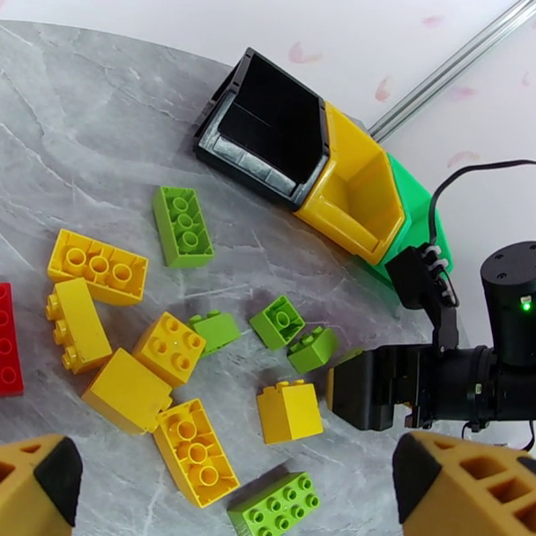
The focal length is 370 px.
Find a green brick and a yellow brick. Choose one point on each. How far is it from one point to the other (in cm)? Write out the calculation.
Green brick: pixel (187, 246), depth ≈ 27.2 cm
Yellow brick: pixel (78, 331), depth ≈ 18.7 cm
Offset in the image plane ≈ 7.2 cm
Depth offset = 27.2 − 18.7 = 8.5 cm
Distance = √(offset in the image plane² + depth offset²) = √(7.2² + 8.5²) = 11.1 cm
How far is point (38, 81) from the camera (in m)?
0.282
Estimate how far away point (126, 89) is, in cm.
34.7
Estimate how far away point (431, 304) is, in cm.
25.9
